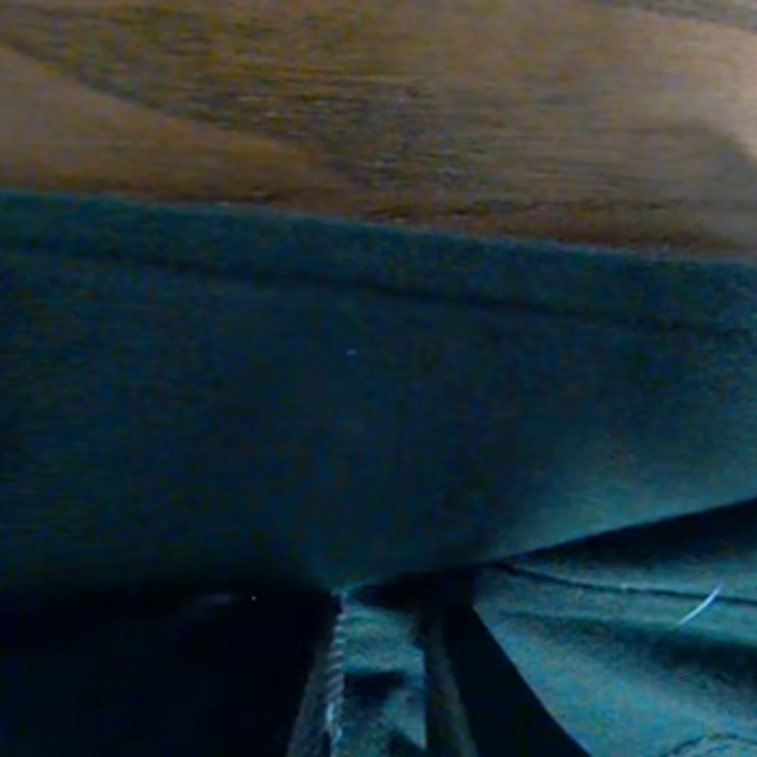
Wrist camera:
end effector centering move for the garment seen at (179, 480) (metres; count right and up as positive)	[-0.022, +0.024]
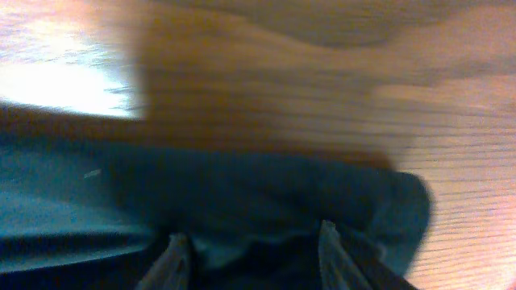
end effector centering move for the dark garment seen at (108, 192) (metres; positive means right and up)	[-0.046, +0.024]
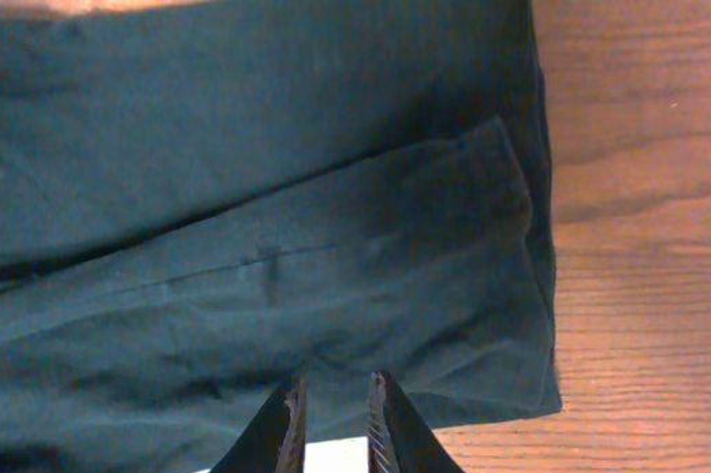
end effector centering move for the dark garment seen at (226, 183) (metres; count right and up as positive)	[-0.048, +0.016]
